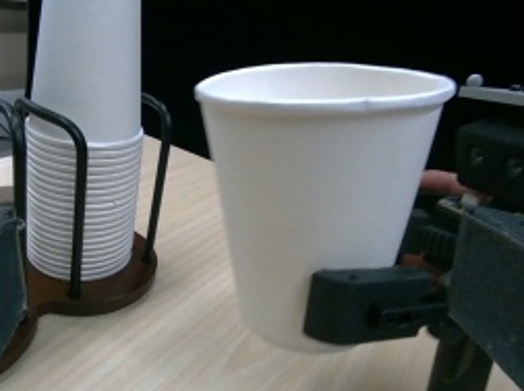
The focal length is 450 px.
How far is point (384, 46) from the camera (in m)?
0.70
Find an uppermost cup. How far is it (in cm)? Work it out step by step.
Pixel: (85, 69)
Endpoints: (36, 57), (139, 57)
Size in the image = 139 − 36 = 103 px
Physical size ≈ 5.9 cm
Depth = focal length × physical size / size in the image = 450 × 5.9 / 103 = 25.8 cm
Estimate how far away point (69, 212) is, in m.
0.28
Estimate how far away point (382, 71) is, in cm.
17.3
